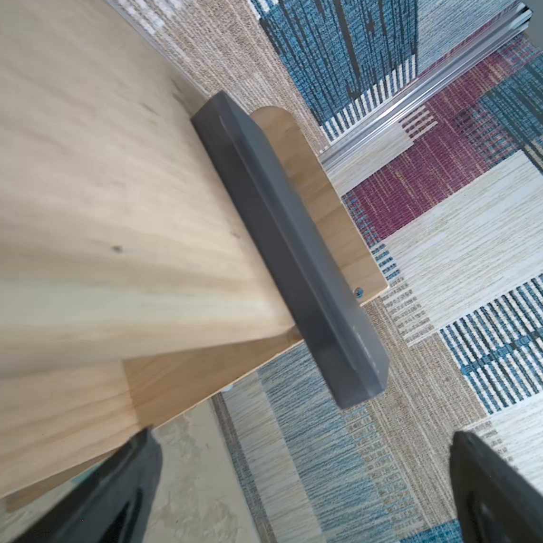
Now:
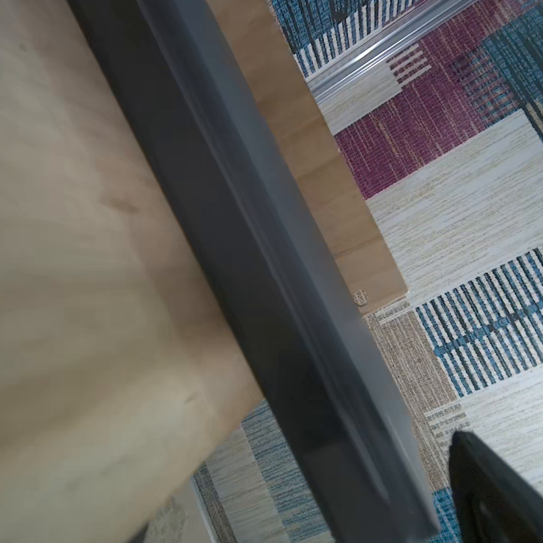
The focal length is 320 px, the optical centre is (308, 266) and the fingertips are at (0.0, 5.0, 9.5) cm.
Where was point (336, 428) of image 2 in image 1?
[333, 340]
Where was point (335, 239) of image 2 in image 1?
[340, 257]
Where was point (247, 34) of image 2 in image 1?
[284, 137]
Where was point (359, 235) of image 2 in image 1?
[356, 252]
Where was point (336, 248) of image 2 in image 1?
[341, 262]
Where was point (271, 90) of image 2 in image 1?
[298, 170]
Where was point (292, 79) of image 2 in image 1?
[311, 162]
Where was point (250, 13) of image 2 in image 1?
[286, 124]
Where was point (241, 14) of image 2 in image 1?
[280, 126]
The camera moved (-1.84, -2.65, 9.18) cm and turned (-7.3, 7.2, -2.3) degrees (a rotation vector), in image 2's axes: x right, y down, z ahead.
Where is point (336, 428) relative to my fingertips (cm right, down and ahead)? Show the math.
Match in image 1: (333, 340)
Lens distortion: small
With the camera's turn undone = (333, 340) rotated by (7.3, -7.2, 2.3) degrees = (290, 298)
Parallax in y = 298 − 428 = -130 px
Pixels from centre = 298 − 266 = 32 px
Depth = (focal length × move down − pixels from centre × move ahead) ÷ parallax = (320 × (-2.65) − 32 × 9.18) ÷ (-130) = (-848 − 293.76) ÷ (-130) = -1141.76 ÷ (-130) = 8.8 cm
Right of the camera ≈ 0.8 cm
Down from the camera ≈ 4.2 cm
From the fingertips = (right, down, depth) − fingertips = (0.8, 4.2, 8.8) − (0.0, 5.0, 9.5) = (0.8, -0.8, -0.7) cm
If I closed now, would that point be between the fingertips? maybe
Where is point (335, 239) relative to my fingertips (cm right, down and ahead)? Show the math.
Match in image 1: (340, 257)
Lens distortion: small
With the camera's turn undone = (340, 257) rotated by (7.3, -7.2, 2.3) degrees = (301, 216)
Parallax in x = 301 − 335 = -34 px
Pixels from centre = 301 − 308 = -7 px
Depth = (focal length × move right − pixels from centre × move ahead) ÷ parallax = (320 × (-1.84) − (-7) × 9.18) ÷ (-34) = (-588.8 − (-64.26)) ÷ (-34) = -524.54 ÷ (-34) = 15.4 cm
Right of the camera = (x − centre x) × depth ÷ focal length = (335 − 308) × 15.4 ÷ 320 = 1.3 cm
Down from the camera = (y − centre y) × depth ÷ focal length = (239 − 266) × 15.4 ÷ 320 = -1.3 cm
From the fingertips = (right, down, depth) − fingertips = (1.3, -1.3, 15.4) − (0.0, 5.0, 9.5) = (1.3, -6.3, 5.9) cm
If I closed now, would that point be between the fingertips? no
